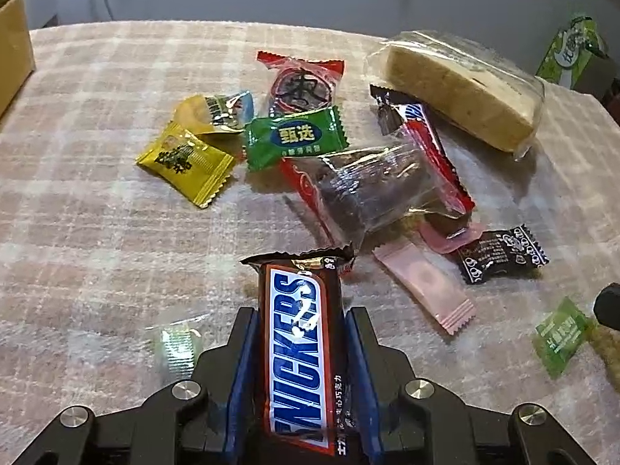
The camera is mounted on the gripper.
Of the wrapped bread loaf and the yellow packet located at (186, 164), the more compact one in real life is the yellow packet.
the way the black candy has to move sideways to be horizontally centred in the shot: left.
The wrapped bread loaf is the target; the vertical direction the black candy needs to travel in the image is up.
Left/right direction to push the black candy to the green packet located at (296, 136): left.
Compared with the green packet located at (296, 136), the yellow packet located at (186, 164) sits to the left in the photo.
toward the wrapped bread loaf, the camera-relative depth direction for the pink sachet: farther
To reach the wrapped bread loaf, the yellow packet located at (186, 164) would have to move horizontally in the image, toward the right.
